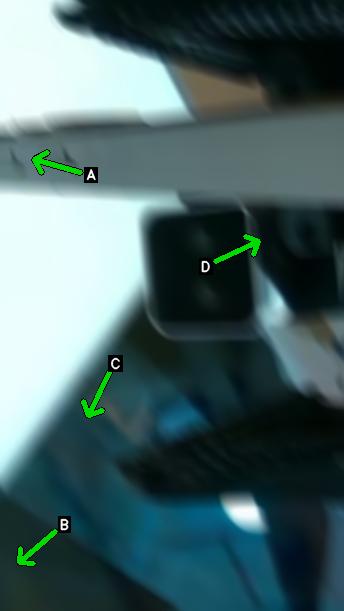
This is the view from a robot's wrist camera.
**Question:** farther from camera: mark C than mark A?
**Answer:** Yes.

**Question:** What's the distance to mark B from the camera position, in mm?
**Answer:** 531 mm.

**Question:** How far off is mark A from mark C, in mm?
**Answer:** 514 mm.

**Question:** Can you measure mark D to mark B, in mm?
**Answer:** 382 mm.

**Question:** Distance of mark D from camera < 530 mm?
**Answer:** Yes.

